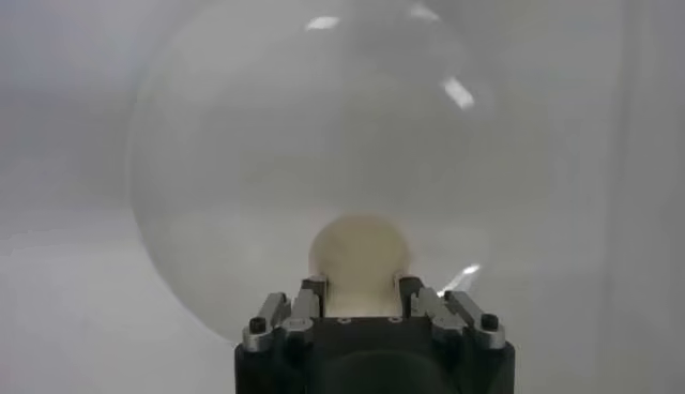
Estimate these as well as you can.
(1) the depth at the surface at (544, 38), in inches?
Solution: 13.5in
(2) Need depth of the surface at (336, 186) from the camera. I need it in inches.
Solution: 12.2in
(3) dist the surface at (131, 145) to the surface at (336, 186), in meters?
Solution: 0.162m
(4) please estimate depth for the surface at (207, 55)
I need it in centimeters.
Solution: 26.6cm
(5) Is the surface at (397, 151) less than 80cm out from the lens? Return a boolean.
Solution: True
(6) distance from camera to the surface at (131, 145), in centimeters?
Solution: 25.8cm
